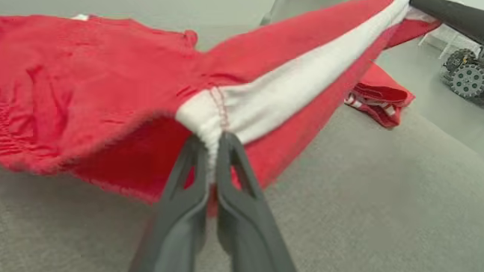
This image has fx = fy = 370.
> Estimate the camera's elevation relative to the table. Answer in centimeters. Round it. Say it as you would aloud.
sixteen centimetres
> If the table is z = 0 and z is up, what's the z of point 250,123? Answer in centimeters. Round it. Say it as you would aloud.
ten centimetres
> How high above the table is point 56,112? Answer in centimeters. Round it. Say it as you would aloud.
three centimetres
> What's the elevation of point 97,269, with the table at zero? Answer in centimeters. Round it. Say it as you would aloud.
zero centimetres
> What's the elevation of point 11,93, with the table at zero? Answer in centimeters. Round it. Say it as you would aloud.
three centimetres
